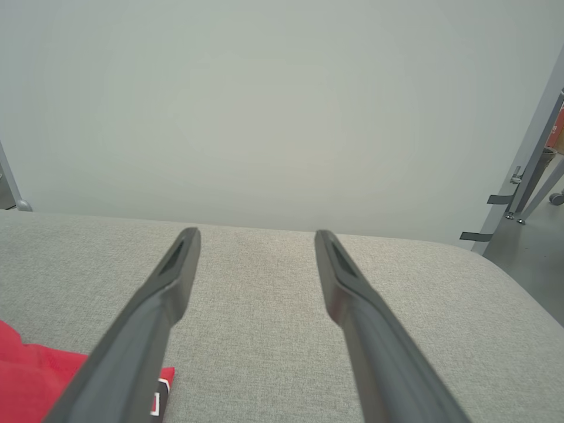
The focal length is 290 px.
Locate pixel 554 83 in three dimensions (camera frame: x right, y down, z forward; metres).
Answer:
(0.432, -0.204, 0.488)

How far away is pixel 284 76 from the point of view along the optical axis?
0.502m

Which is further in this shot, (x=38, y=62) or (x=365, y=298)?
(x=38, y=62)

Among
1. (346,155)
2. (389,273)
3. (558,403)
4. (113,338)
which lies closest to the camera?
(113,338)

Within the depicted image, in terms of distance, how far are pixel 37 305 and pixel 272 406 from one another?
0.825ft

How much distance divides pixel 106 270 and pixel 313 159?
1.326ft

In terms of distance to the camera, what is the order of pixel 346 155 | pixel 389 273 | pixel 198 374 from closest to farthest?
pixel 198 374, pixel 389 273, pixel 346 155

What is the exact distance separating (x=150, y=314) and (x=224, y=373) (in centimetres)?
19.6

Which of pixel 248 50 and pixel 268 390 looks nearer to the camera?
pixel 268 390

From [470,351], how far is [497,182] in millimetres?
400

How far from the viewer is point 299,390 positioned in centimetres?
23.3

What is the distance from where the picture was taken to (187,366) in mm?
231

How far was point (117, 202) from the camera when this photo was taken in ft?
2.148

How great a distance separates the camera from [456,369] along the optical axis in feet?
0.895

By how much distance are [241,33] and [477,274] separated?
50.9 centimetres

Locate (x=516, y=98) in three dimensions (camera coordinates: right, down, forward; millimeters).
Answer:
(381, -184, 502)

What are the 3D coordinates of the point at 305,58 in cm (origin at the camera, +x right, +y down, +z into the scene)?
(3.8, -25.7, 48.8)

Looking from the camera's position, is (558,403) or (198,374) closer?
(198,374)

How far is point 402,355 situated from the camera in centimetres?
6.6

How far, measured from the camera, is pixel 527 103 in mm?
504

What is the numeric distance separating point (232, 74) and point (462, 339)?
0.499 metres

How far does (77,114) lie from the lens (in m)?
0.559

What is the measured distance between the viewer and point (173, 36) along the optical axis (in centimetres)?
48.1
